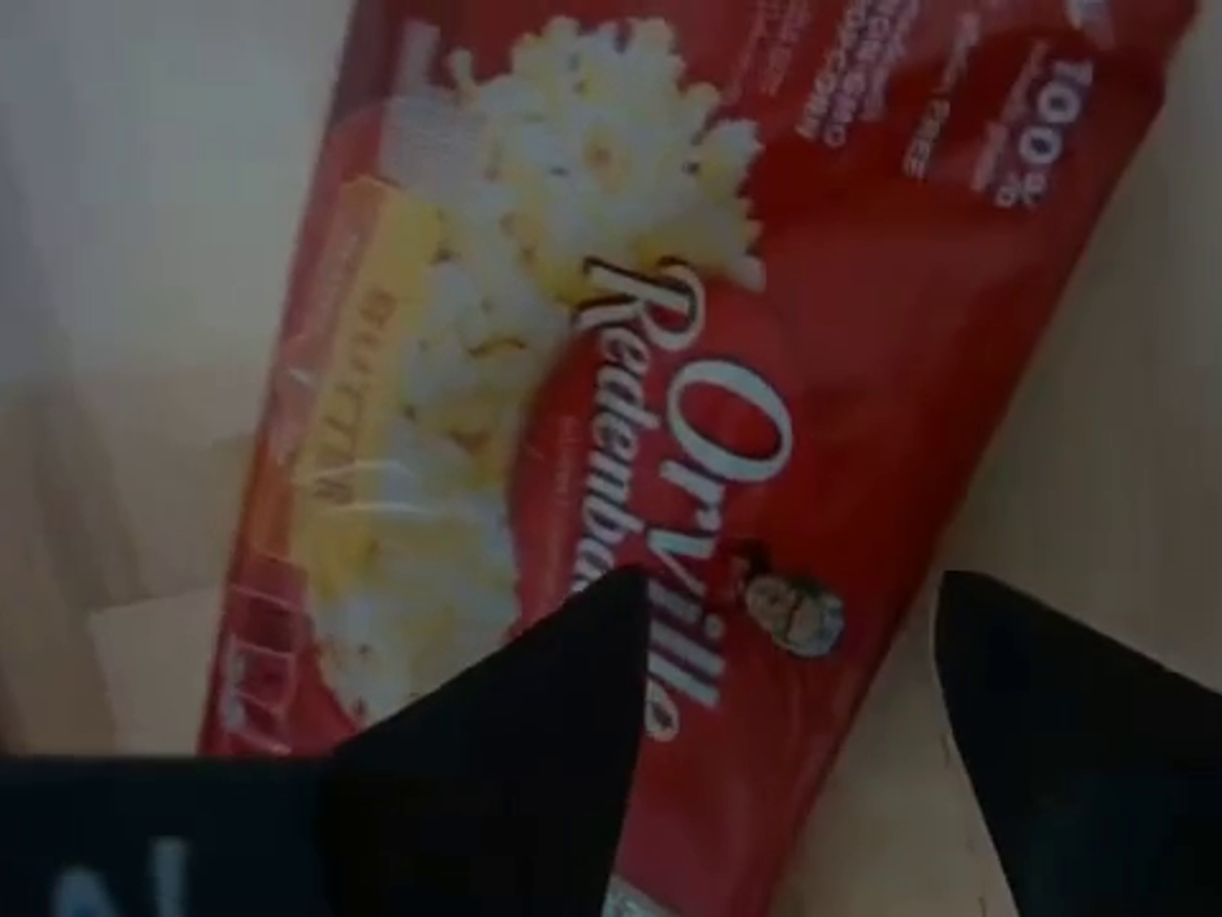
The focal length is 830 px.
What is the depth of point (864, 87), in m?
0.087
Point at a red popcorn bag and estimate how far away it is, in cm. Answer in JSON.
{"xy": [701, 225], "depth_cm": 9.5}
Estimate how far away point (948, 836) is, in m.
0.119
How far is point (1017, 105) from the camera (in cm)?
8.4
